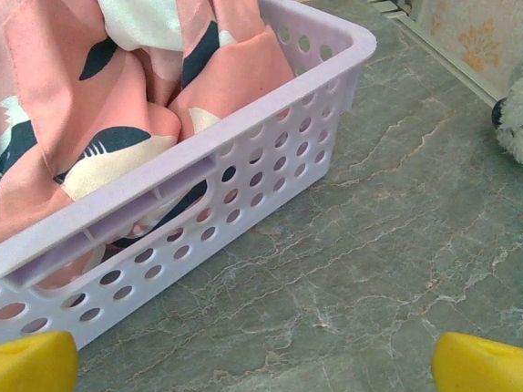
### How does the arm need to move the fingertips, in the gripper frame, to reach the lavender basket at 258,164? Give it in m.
0.002 metres right, 0.025 metres up, 0.080 metres forward.

